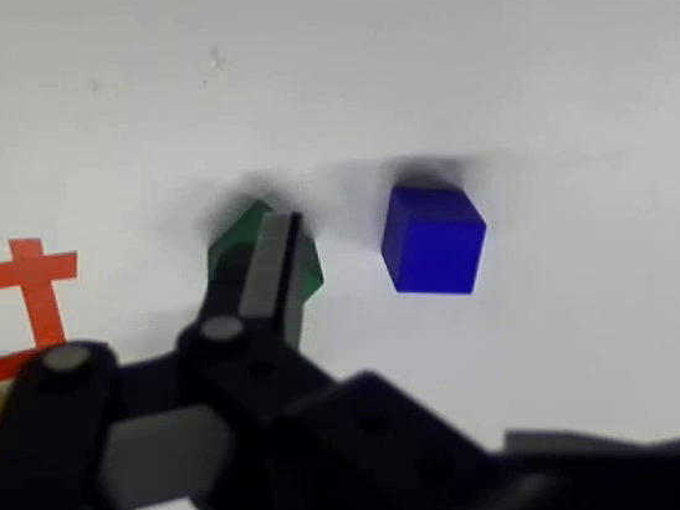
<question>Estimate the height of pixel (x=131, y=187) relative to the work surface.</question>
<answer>0.000 metres</answer>
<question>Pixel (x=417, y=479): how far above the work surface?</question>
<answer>0.421 metres</answer>
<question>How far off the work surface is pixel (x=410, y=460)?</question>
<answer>0.418 metres</answer>
